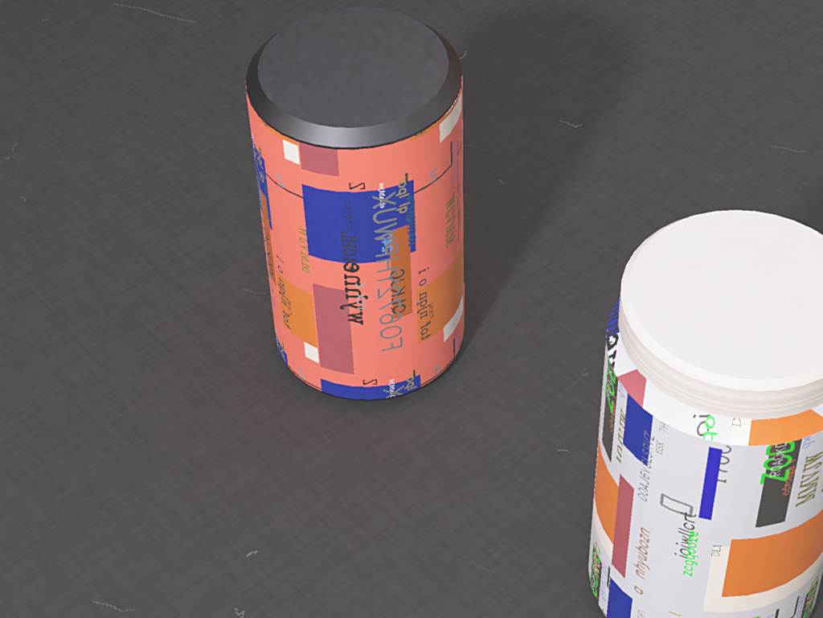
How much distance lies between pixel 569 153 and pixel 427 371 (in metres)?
0.134

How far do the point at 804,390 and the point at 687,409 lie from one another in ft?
0.098

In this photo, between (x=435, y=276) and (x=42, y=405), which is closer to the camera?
(x=435, y=276)

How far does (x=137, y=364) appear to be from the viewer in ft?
2.038

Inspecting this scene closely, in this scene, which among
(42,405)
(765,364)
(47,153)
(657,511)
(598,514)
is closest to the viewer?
(765,364)

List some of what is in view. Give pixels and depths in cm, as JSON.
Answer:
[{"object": "jar", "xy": [713, 424], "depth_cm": 45.0}]

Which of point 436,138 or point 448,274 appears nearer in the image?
point 436,138

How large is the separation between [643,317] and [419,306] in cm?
13.5

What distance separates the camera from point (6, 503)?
0.581 meters

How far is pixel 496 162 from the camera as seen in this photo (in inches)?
27.09

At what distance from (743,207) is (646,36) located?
0.108 meters

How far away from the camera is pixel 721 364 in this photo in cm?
44.1

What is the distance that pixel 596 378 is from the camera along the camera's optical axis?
0.611m

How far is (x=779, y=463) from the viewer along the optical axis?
45.5 cm

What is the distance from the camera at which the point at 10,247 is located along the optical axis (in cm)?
66.3

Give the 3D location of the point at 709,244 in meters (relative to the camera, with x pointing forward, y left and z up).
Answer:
(0.470, -0.079, 0.017)

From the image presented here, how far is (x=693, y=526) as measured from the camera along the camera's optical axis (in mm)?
477

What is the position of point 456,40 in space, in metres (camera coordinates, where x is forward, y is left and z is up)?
(0.741, -0.019, 0.112)
